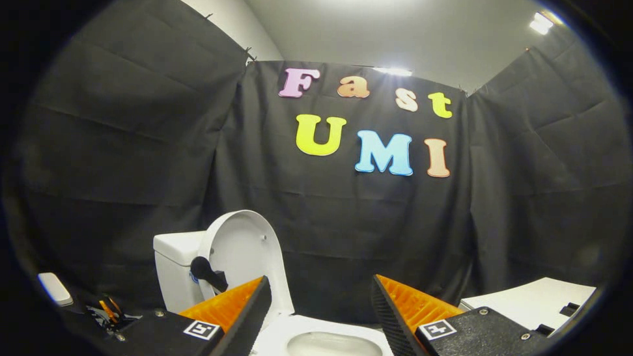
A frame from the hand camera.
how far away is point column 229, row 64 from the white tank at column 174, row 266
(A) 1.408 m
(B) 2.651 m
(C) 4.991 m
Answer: A
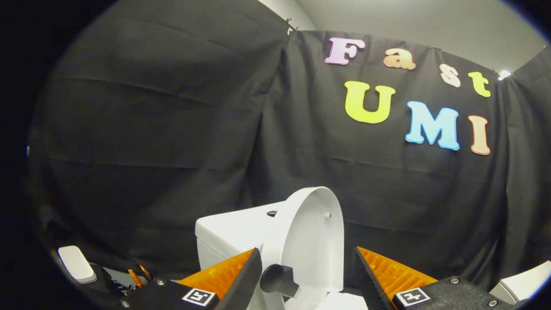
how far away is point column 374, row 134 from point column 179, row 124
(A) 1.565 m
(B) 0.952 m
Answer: B
